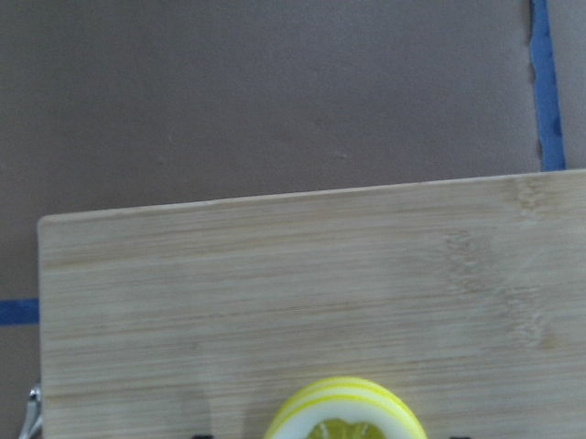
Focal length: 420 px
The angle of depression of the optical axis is 85 degrees.
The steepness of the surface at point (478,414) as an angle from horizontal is 0 degrees.
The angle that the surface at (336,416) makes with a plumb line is 86 degrees.
